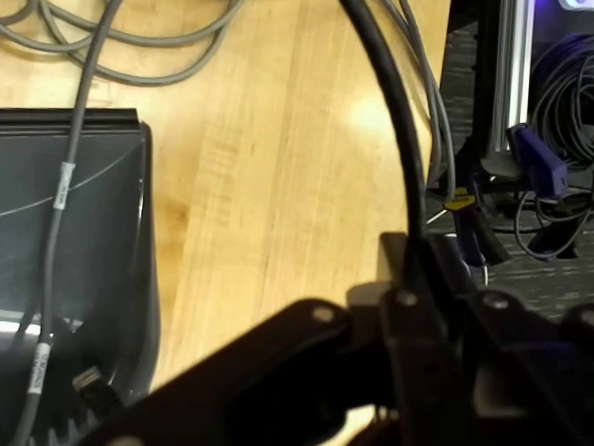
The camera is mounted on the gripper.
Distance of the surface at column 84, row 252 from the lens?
343 mm.
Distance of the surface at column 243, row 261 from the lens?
393 mm.
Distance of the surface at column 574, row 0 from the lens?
663 mm.
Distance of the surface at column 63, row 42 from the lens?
342 mm.
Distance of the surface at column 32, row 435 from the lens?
276 mm.
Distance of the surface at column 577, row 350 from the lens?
102 mm.
